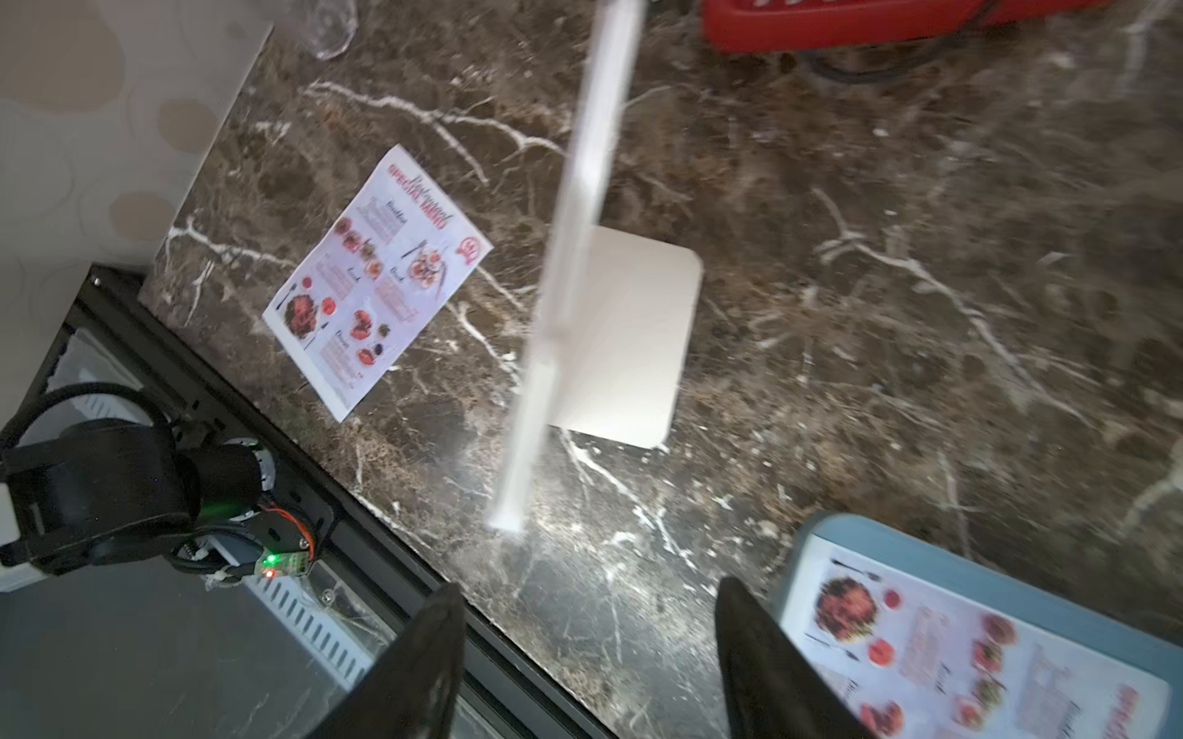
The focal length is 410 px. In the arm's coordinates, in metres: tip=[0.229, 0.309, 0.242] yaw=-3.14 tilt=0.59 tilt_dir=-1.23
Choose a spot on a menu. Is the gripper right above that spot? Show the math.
Menu: at (400, 250)
Going straight down, the gripper lands at: (656, 466)
Gap right in the picture: about -0.232 m
Gap up in the picture: about 0.173 m
Picture right, in the arm's axes = (cos(yaw), sin(yaw)) = (cos(-3.14), sin(-3.14)) = (-1.000, -0.002)
Picture up, in the arm's axes = (-sin(yaw), cos(yaw)) = (0.002, -1.000)
Move = gap right * picture right + gap up * picture up = -0.232 * (-1.000, -0.002) + 0.173 * (0.002, -1.000) = (0.232, -0.173) m
Target = tip + move = (0.229, 0.309) + (0.232, -0.173) = (0.461, 0.136) m
Distance to move = sqrt(0.232^2 + (-0.173)^2) = 0.289 m
Lined up (within 0.02 m)? 0.289 >= 0.02, so no
